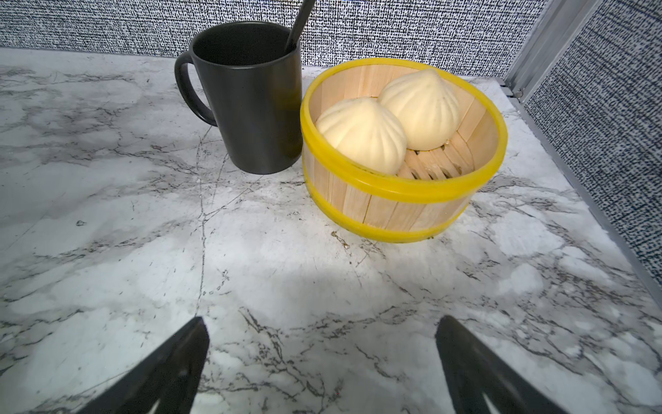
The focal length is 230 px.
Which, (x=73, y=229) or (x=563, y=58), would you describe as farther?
(x=563, y=58)

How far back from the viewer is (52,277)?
0.17m

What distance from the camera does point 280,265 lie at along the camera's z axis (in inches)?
6.99

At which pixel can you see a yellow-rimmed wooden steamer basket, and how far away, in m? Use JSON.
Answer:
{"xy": [393, 186], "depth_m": 0.146}

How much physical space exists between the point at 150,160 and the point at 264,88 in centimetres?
16.0

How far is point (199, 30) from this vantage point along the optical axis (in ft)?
1.15

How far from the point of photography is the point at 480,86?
35.0 cm

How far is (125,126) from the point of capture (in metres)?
0.27

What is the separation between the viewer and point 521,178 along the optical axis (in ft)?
0.78

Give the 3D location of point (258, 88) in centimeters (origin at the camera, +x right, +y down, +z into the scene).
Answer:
(-4.6, -7.5, 16.6)

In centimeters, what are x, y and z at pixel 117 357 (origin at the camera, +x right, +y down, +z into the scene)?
(-12.5, 9.0, 14.2)

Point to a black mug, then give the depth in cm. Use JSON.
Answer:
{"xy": [250, 100], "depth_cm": 17.1}

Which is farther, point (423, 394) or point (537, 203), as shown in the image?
point (537, 203)

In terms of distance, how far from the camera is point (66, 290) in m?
0.16

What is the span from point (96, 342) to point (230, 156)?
0.16m

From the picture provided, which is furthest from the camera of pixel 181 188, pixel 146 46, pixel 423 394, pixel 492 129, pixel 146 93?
pixel 146 46

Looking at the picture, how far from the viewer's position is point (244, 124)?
186 mm

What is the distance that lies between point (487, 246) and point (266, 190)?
0.20m

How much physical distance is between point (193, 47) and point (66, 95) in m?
0.29
